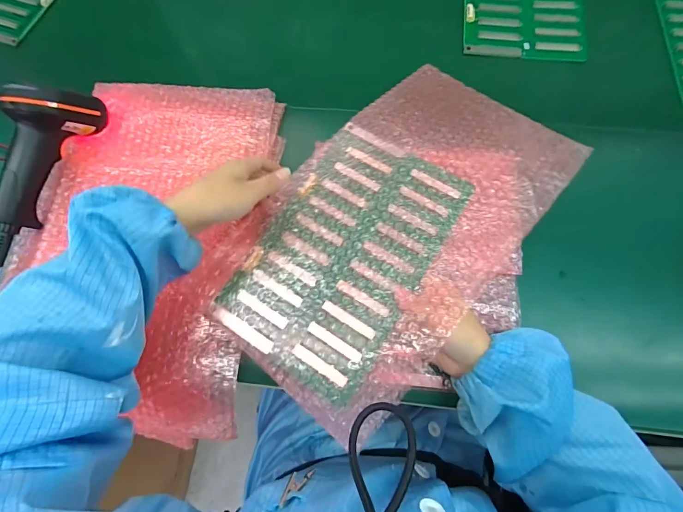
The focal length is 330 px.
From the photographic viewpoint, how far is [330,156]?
39.1 centimetres

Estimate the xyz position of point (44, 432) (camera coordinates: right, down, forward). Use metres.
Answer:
(-0.194, 0.115, 0.216)

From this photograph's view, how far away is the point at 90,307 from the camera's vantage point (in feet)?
0.805

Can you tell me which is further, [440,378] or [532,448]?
[440,378]

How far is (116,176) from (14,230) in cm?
12.6

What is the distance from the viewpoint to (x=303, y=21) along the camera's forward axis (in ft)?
1.668

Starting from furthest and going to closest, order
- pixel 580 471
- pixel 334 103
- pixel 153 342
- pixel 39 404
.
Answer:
pixel 334 103, pixel 153 342, pixel 580 471, pixel 39 404

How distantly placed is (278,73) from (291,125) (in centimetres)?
13.8

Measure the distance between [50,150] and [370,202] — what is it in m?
0.388

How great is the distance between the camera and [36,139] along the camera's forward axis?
383mm

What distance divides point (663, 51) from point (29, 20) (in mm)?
977

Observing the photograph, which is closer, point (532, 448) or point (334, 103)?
point (532, 448)

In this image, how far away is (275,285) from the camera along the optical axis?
344mm

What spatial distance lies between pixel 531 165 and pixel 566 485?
1.034ft

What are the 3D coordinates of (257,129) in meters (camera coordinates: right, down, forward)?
(-0.106, -0.159, 0.417)

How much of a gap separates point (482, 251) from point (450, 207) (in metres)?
0.063

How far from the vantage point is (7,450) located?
0.202 m

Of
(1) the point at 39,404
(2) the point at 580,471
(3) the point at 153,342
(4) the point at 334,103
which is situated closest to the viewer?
(1) the point at 39,404

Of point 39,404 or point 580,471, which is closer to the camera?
point 39,404

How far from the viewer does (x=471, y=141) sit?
398mm

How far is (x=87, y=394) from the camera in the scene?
0.795ft

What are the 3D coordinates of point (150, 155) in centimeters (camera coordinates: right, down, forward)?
(-23.3, -12.3, 40.5)

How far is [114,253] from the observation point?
25.1cm
